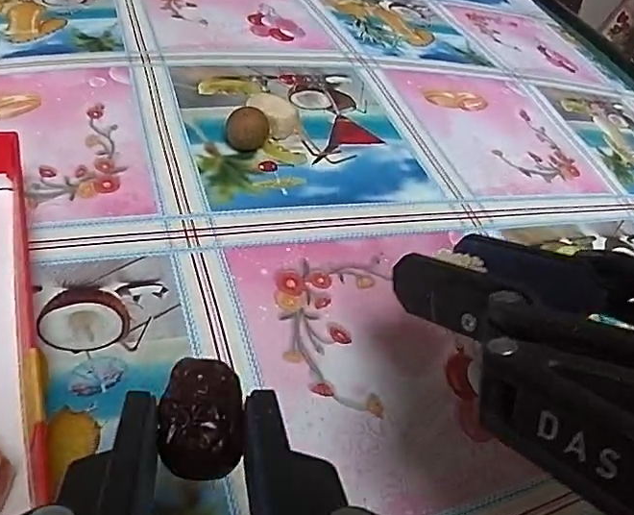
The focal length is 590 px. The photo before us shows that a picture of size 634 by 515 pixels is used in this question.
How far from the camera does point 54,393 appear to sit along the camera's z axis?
175 mm

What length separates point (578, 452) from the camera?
3.79 inches

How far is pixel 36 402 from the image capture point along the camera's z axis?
0.142m

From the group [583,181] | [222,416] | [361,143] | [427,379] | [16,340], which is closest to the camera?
[222,416]

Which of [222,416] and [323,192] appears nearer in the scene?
[222,416]

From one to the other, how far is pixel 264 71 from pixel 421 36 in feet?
0.573

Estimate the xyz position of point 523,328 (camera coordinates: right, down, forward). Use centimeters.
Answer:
(4.9, 1.6, 13.2)

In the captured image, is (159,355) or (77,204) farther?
(77,204)

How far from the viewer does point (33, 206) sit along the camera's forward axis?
23.0cm

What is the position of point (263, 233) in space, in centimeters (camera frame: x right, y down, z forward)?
(-2.3, -1.0, 25.1)

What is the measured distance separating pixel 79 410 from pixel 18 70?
222 mm

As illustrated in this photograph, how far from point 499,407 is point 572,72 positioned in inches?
18.81

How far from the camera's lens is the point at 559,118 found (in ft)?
1.361

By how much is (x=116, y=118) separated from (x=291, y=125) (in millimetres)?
91

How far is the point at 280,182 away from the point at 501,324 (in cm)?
16.3

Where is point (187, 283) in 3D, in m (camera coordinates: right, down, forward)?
(-0.049, 0.010, 0.221)

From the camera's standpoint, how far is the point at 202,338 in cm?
20.6

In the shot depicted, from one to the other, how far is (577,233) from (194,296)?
8.68 inches

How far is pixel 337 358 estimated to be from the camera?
215 mm

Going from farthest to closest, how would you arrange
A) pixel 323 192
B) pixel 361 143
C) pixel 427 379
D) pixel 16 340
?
pixel 361 143 > pixel 323 192 > pixel 427 379 > pixel 16 340

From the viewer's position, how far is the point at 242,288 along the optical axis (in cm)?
22.6

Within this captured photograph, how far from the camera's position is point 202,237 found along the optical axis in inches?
9.47
